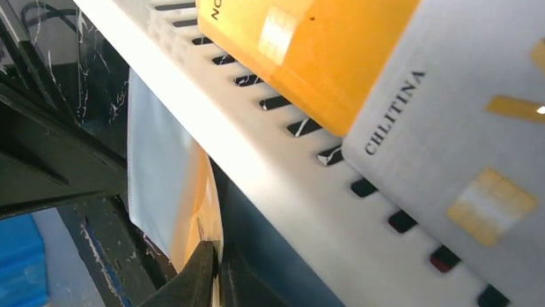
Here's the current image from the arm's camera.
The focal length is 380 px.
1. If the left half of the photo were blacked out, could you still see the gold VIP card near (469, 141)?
yes
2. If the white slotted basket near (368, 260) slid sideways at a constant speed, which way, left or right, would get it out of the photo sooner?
right
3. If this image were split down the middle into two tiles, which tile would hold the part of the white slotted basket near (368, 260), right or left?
right
